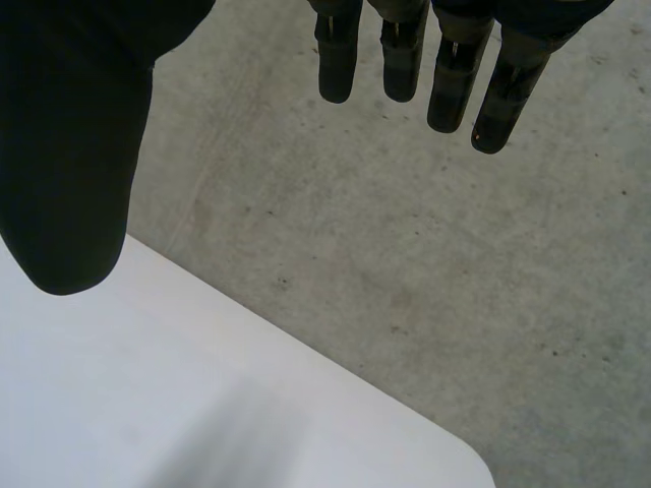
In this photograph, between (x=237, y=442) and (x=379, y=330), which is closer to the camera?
(x=237, y=442)

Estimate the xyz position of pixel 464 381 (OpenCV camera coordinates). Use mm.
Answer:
(236, 234, 661)

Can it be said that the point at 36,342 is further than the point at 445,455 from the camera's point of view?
No

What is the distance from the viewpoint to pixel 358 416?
58.3cm

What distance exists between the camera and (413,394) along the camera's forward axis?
2.233 ft

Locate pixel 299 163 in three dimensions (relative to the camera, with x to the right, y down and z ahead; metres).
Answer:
(-0.036, -0.125, 0.649)

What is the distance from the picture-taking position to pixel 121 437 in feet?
1.161

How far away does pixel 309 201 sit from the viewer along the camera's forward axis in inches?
25.84

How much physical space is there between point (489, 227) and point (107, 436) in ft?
1.818

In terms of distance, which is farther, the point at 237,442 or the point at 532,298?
the point at 532,298

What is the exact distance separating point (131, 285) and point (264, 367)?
228 millimetres

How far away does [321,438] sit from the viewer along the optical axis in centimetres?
49.4

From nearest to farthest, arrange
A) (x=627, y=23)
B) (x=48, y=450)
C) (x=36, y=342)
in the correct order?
1. (x=48, y=450)
2. (x=36, y=342)
3. (x=627, y=23)

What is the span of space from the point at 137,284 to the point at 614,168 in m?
0.715

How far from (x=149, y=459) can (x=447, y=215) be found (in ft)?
1.636

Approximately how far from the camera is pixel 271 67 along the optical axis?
0.632m

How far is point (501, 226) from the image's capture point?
611mm

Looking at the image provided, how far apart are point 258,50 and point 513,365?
25.51 inches

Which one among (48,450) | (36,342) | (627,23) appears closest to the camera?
(48,450)

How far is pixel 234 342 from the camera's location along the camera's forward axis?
0.586 m

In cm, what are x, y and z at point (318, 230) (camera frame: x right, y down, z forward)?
(-0.5, -1.7, 66.1)

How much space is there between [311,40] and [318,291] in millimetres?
401

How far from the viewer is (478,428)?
26.40 inches
